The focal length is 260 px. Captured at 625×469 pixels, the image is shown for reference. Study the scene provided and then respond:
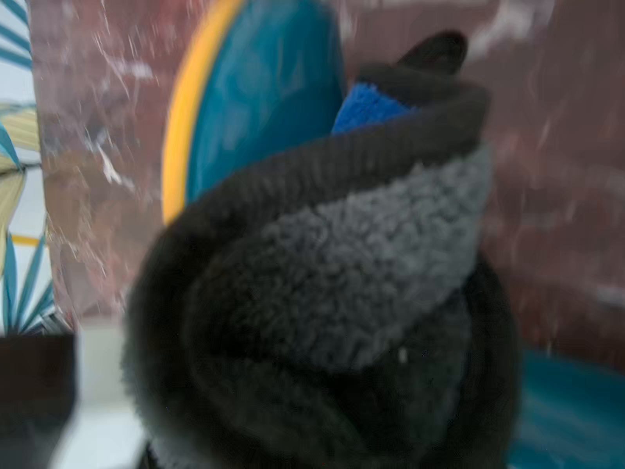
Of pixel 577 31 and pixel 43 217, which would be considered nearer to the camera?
pixel 577 31

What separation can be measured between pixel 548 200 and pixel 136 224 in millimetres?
316

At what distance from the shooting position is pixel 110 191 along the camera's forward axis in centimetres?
28.2

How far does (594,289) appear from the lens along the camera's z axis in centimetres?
11.0

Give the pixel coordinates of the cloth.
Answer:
[328, 284]

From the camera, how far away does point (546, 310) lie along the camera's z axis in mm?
118

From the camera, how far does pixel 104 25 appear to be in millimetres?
245

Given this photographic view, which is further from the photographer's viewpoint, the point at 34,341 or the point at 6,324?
the point at 6,324

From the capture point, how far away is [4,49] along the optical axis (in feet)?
1.201

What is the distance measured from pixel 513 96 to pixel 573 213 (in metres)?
0.049

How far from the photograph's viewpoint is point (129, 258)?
10.99 inches

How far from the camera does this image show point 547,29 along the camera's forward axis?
4.16 inches

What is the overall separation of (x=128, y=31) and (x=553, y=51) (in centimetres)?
30.9

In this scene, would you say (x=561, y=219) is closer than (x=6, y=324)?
Yes

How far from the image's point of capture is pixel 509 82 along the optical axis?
0.369ft

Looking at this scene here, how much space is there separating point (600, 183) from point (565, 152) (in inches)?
0.60

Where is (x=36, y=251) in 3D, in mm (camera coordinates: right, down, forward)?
(-511, 30, 444)

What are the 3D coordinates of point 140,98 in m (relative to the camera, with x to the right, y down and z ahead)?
(-0.162, -0.119, 0.232)
